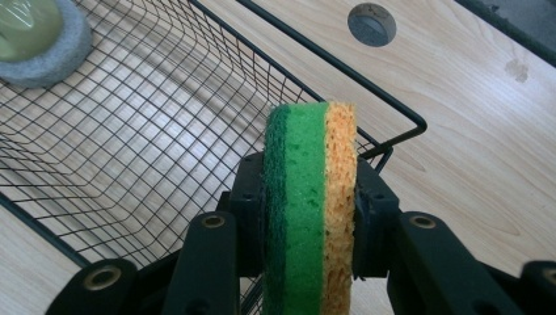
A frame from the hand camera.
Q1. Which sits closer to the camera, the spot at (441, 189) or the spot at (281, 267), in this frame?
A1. the spot at (281, 267)

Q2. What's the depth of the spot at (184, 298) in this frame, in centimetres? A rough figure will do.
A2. 5 cm

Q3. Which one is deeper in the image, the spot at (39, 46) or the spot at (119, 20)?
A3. the spot at (119, 20)

